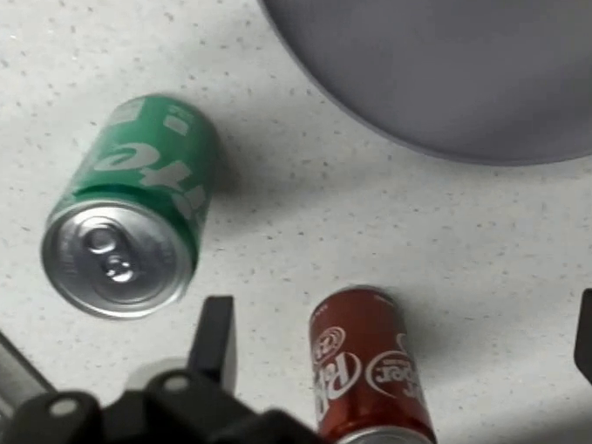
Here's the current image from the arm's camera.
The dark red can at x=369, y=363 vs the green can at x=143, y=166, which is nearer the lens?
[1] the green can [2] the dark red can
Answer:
1
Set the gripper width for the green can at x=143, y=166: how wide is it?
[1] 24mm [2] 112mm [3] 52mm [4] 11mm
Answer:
3
